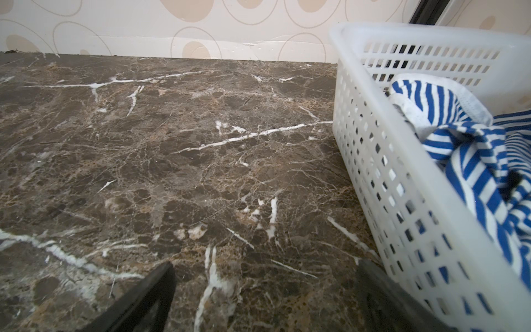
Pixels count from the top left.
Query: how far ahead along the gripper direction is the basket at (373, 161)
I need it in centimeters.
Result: 6.6
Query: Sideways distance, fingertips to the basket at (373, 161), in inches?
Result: right by 3.2
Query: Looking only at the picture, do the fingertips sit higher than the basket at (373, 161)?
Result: no
